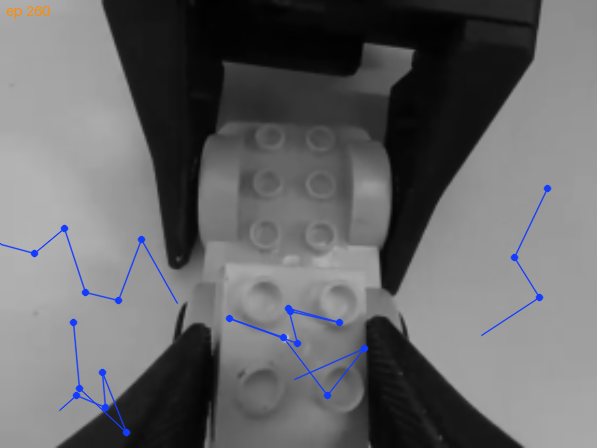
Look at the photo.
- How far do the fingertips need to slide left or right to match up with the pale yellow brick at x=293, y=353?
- right: 0.1 cm
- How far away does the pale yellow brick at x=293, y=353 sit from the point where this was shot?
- 8.7 cm
